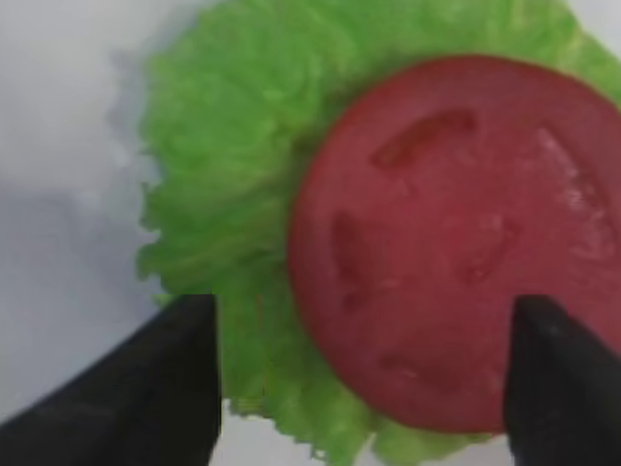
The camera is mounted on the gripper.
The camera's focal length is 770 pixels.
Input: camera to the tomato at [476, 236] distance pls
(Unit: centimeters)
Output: Roughly 16.0cm
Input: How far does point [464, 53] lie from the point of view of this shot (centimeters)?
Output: Roughly 16.4cm
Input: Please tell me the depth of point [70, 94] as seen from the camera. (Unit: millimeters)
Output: Roughly 191mm
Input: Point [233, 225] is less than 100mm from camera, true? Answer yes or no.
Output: No
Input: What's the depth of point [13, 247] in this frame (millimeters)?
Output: Roughly 199mm
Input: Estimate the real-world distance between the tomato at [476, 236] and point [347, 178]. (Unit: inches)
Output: Roughly 1.2in
